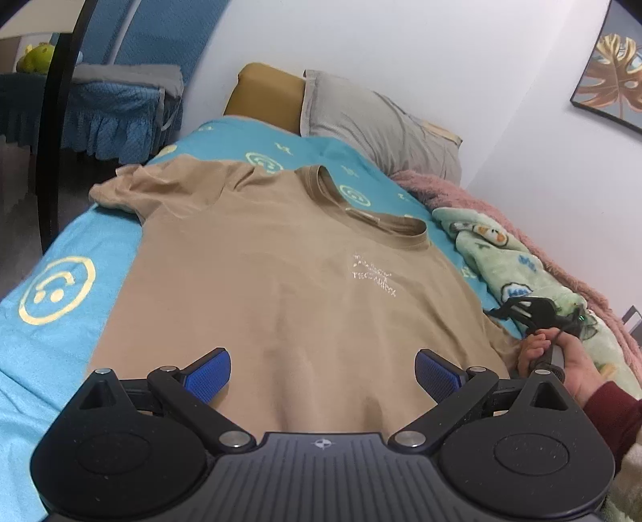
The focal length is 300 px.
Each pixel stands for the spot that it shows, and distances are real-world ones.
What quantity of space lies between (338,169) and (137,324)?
0.646 m

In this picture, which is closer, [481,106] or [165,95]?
[165,95]

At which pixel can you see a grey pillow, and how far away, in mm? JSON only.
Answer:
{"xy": [381, 124], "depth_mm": 872}

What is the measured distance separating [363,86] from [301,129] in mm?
311

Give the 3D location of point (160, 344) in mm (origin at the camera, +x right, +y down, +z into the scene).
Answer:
(-102, 40, 164)

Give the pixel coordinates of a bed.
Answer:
(60,341)

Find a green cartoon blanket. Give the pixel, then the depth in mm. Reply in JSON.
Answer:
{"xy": [522, 272], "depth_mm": 596}

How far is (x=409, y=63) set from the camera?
90.9cm

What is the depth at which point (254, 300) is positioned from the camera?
0.758 feet

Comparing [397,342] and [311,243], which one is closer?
[397,342]

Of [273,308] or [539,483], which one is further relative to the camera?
[273,308]

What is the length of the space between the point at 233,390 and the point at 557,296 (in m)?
0.654

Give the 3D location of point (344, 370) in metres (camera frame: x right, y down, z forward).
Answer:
(0.014, 0.062, 0.198)

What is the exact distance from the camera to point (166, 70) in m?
0.722

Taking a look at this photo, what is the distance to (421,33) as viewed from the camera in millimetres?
828

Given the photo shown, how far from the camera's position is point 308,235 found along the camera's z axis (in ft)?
1.141

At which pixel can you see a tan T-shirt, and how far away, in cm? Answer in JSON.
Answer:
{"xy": [281, 281], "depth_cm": 25.8}

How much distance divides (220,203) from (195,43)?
0.948m

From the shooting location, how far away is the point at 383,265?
0.376 m

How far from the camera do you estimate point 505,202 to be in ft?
3.435

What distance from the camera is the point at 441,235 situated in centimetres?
73.6
